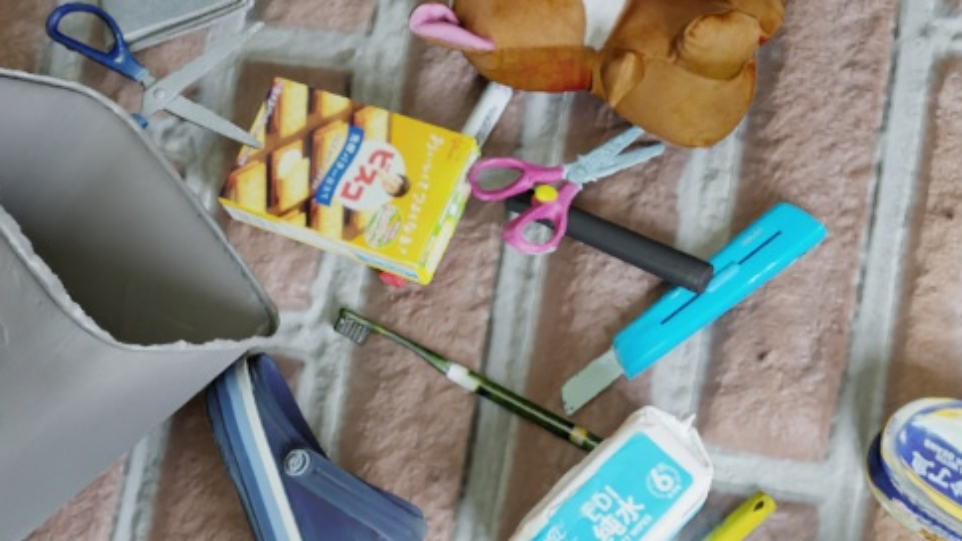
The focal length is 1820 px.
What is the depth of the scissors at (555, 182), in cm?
108.3
